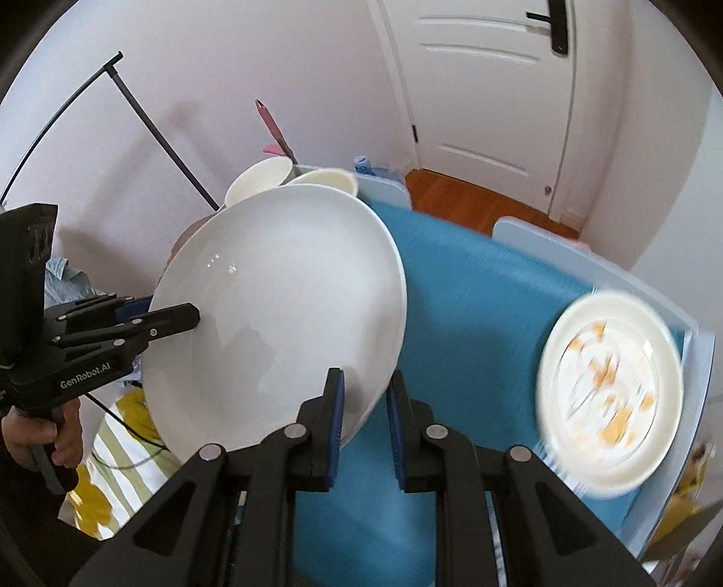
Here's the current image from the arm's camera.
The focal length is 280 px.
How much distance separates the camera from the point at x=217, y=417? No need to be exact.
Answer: 14 cm
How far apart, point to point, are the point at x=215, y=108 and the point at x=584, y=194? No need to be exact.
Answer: 141 cm
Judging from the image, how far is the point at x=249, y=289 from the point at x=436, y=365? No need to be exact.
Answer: 15 cm
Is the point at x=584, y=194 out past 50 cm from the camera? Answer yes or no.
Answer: yes
